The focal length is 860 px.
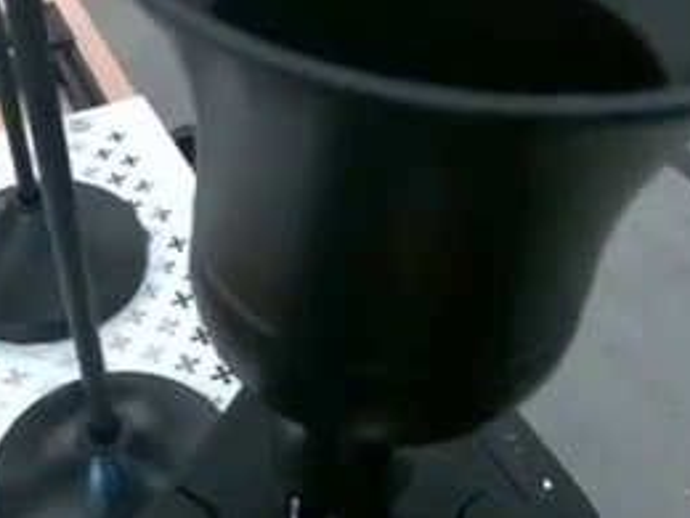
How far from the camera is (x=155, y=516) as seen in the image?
0.068 meters

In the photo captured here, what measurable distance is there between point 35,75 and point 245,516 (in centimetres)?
8.6

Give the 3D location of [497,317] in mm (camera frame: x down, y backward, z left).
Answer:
(4, -67, -11)

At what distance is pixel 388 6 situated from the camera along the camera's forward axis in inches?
3.30

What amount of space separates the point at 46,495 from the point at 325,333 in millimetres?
145

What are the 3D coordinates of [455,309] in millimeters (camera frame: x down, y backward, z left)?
(4, -65, -8)

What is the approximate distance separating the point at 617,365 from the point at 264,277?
1.474 m

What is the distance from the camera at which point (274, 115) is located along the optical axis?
5.6 cm

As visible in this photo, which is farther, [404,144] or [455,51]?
[455,51]

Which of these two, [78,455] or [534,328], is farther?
[78,455]

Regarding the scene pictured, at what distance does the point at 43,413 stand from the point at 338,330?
167 millimetres

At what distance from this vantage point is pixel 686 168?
5.985 feet

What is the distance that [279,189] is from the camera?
0.198 feet

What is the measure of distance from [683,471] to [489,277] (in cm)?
139.2

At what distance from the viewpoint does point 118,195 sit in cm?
28.1

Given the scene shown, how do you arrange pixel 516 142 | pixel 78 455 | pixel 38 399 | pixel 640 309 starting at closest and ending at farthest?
pixel 516 142
pixel 78 455
pixel 38 399
pixel 640 309

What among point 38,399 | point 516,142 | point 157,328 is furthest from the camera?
point 157,328

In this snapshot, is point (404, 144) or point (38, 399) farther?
point (38, 399)

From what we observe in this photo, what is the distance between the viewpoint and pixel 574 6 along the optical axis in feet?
0.267

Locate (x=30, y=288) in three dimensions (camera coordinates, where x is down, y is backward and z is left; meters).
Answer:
(0.009, -0.246, 0.093)

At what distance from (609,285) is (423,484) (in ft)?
5.164

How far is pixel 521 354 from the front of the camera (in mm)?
71

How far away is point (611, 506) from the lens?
1.287m
